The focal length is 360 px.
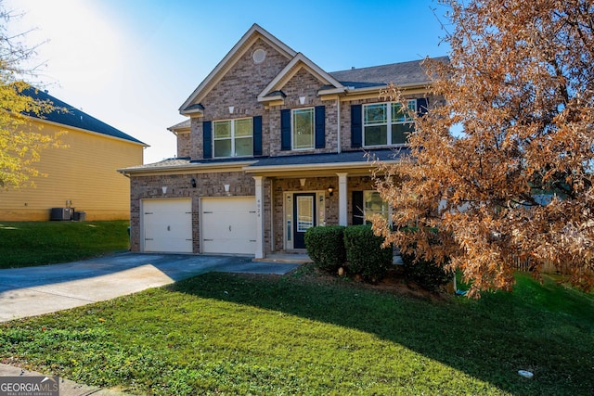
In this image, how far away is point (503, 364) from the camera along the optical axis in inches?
199

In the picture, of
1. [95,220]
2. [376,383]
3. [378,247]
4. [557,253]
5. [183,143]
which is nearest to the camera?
[557,253]

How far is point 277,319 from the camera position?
596 cm

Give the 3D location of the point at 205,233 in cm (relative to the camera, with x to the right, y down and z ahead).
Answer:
(-337, 130, 1311)

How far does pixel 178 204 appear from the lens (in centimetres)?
1343

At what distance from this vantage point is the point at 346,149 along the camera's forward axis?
12211mm

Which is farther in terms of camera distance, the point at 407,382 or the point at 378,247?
the point at 378,247

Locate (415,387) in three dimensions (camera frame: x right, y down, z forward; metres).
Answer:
(1.33, 2.13, 4.00)

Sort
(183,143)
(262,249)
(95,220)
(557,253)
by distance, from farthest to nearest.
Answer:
(95,220) > (183,143) > (262,249) > (557,253)

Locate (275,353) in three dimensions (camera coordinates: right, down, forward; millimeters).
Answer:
(-283, 2023, 4617)

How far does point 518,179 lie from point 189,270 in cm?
840

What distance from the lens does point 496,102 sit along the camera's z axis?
12.4 feet

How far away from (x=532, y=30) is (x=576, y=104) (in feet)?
2.77

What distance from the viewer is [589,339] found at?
6.98 meters

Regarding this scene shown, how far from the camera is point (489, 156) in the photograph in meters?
3.58

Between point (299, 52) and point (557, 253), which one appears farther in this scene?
point (299, 52)

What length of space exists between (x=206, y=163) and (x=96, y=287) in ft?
20.7

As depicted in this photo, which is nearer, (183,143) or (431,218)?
(431,218)

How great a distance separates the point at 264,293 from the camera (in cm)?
748

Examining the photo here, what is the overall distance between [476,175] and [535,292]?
8.67m

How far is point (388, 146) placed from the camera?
11680 mm

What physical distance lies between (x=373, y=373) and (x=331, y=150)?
8.80 m

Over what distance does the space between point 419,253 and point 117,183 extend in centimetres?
2237
